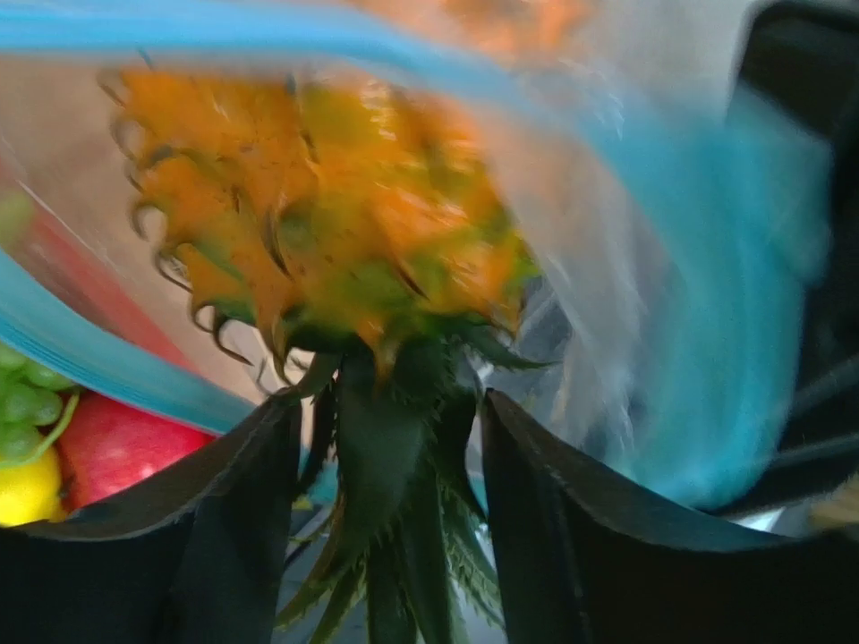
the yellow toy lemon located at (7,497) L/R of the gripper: left
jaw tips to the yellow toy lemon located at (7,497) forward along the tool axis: 0.029 metres
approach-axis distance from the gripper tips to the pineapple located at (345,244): 0.009 metres
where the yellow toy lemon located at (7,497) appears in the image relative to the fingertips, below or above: below
